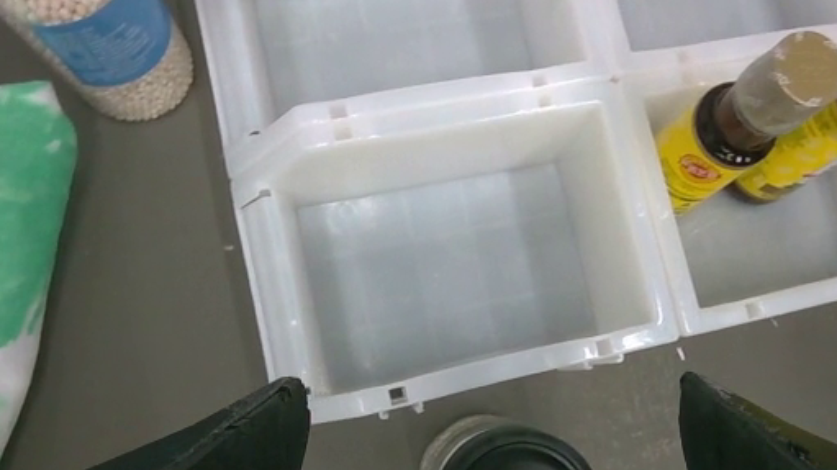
Must the jaws be moved left so they line up with the green-white cloth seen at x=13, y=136? Answer yes or no. -> yes
Must the jaws be moved left so they line up with the tan-capped yellow bottle seen at x=734, y=123? Answer yes or no. -> no
How much farther forward along the approach axis is the tan-capped yellow bottle seen at x=734, y=123 than the fingertips (m)? -> approximately 0.133 meters
Project the fingertip-to-green-white cloth vector onto the approach axis: how long is it (m)? -> approximately 0.147 meters
